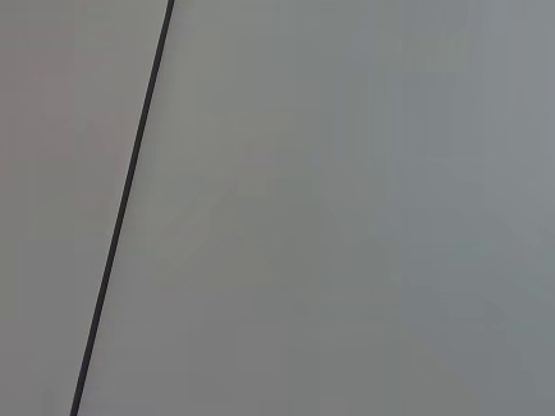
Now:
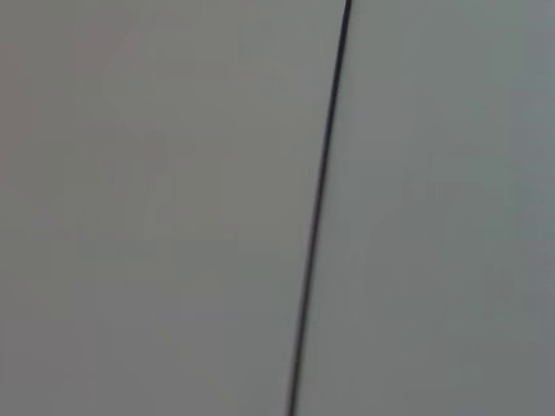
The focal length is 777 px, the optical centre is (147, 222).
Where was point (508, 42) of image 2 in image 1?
[300, 70]
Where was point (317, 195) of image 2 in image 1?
[123, 196]
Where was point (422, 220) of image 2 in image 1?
[215, 224]
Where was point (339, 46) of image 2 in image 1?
[154, 62]
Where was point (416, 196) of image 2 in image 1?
[211, 202]
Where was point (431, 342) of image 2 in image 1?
[214, 334]
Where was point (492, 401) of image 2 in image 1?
[263, 388]
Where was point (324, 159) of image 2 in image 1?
[132, 164]
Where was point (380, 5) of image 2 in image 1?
[193, 28]
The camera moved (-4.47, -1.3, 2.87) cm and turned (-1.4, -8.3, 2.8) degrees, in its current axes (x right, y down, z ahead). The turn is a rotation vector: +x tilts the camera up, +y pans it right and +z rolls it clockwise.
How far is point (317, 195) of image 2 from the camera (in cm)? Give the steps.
Match in image 1: (123, 196)
Lens distortion: small
Corrected for the turn = (123, 196) rotated by (1.4, 8.3, -2.8) degrees = (234, 175)
Disparity in x = 234 - 317 = -83 px
Pixels from centre = 234 - 147 = 87 px
Depth = (focal length × move right - pixels from centre × move ahead) / disparity = (777 × (-4.47) - 87 × 2.87) / (-83) = (-3473.19 - 249.69) / (-83) = -3722.88 / (-83) = 44.9 cm
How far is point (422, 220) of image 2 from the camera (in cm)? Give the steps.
Match in image 1: (215, 224)
Lens distortion: small
Corrected for the turn = (215, 224) rotated by (1.4, 8.3, -2.8) degrees = (330, 199)
Disparity in x = 330 - 422 = -92 px
Pixels from centre = 330 - 147 = 183 px
Depth = (focal length × move right - pixels from centre × move ahead) / disparity = (777 × (-4.47) - 183 × 2.87) / (-92) = (-3473.19 - 525.21) / (-92) = -3998.4 / (-92) = 43.5 cm
